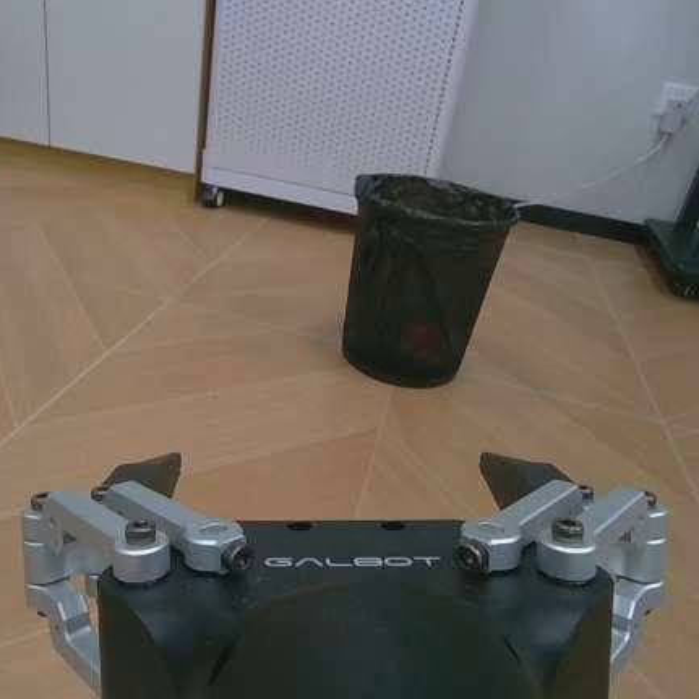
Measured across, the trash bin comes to 19 centimetres.
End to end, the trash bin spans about 32 centimetres.
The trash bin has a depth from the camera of 82 centimetres.
